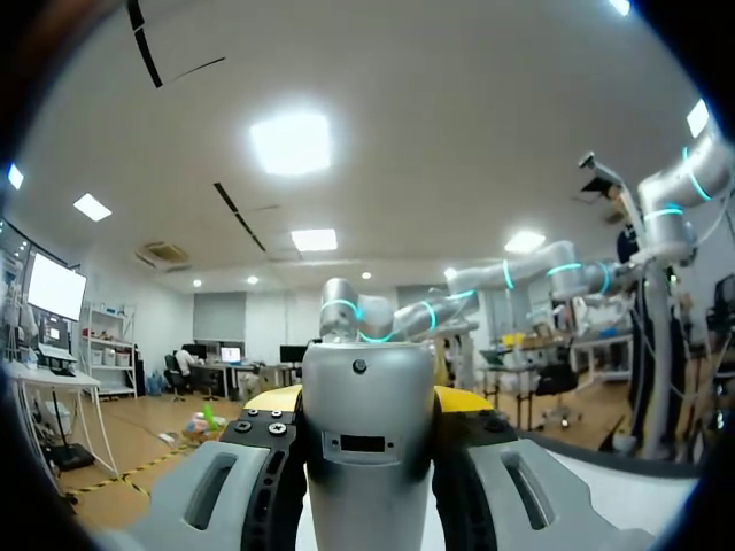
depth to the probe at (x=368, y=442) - 0.07 m
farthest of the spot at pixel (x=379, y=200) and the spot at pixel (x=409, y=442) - The spot at pixel (x=379, y=200)
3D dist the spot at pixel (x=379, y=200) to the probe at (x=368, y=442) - 2.78 m
